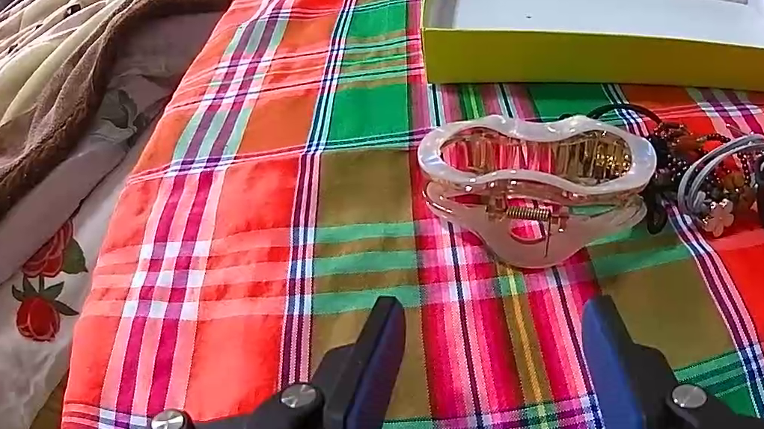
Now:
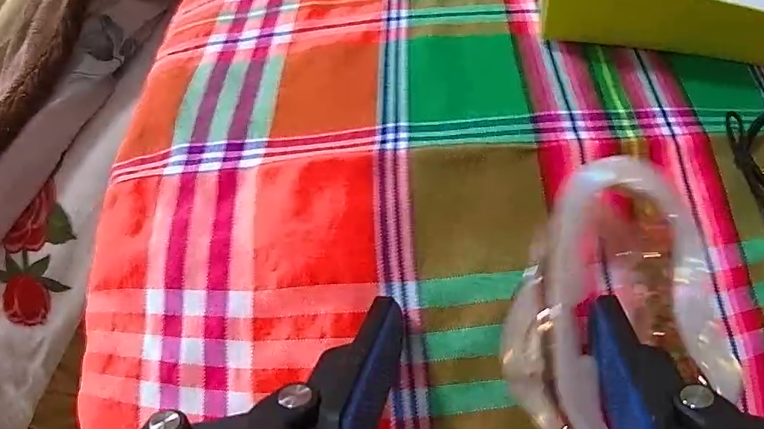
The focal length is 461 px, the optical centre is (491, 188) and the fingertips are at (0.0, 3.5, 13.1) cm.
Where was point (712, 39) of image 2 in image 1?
[562, 66]
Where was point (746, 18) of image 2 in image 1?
[598, 44]
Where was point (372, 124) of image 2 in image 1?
[303, 142]
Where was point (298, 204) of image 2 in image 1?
[246, 186]
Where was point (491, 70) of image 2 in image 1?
[388, 106]
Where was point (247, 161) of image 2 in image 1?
[220, 167]
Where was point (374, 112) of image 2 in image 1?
[306, 135]
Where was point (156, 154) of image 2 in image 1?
[160, 167]
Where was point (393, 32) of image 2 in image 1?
[327, 88]
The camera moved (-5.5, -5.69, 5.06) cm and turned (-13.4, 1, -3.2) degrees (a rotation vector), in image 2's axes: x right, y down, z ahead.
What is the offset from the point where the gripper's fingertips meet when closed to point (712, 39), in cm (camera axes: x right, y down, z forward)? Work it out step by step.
Match in image 1: (562, 66)
Lens distortion: too large to triangulate
Depth ≈ 17.3 cm
Right of the camera ≈ 9.4 cm
Down from the camera ≈ -6.3 cm
Offset = (right, down, depth) - fingertips = (9.4, -6.3, 17.3) - (0.0, 3.5, 13.1) = (9.4, -9.8, 4.2) cm
If I closed now, would that point be between the fingertips? no
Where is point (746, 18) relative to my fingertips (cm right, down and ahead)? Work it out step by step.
Match in image 1: (598, 44)
Lens distortion: too large to triangulate
Depth ≈ 16.0 cm
Right of the camera ≈ 10.5 cm
Down from the camera ≈ -7.1 cm
Offset = (right, down, depth) - fingertips = (10.5, -7.1, 16.0) - (0.0, 3.5, 13.1) = (10.5, -10.6, 2.9) cm
If I closed now, would that point be between the fingertips? no
